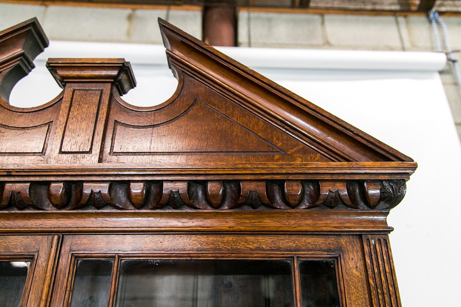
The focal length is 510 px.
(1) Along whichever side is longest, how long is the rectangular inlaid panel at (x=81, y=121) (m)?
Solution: Roughly 0.16 meters
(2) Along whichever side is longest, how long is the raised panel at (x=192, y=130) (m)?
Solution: Roughly 0.42 meters
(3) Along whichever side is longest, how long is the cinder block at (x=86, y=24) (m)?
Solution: Roughly 0.37 meters
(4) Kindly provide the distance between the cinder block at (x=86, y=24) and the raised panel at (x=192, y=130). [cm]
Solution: Roughly 126 centimeters
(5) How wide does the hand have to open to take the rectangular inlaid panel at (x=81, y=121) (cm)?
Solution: Roughly 7 centimeters
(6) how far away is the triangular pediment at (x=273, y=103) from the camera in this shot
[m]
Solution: Roughly 1.27 meters
